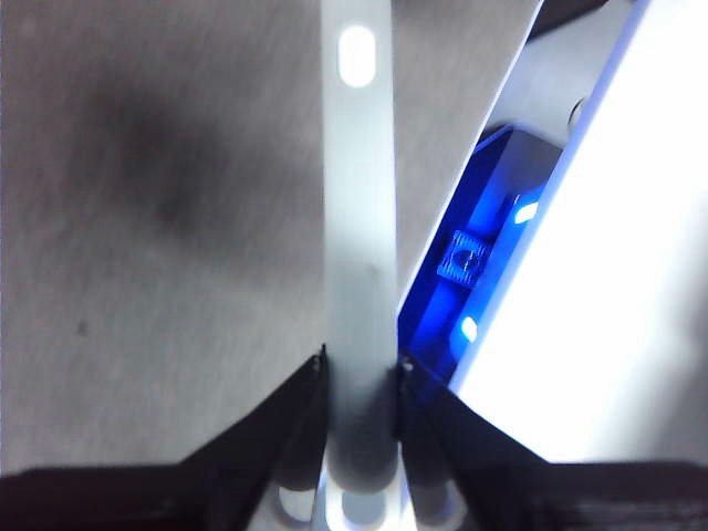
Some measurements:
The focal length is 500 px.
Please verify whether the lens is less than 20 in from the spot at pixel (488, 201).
nope
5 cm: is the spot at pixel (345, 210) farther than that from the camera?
yep
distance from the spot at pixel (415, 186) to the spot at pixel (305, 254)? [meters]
Close to 0.071 m.
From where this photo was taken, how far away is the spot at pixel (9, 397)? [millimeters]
That's 275 mm.
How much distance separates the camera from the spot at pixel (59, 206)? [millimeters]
Approximately 270 mm.
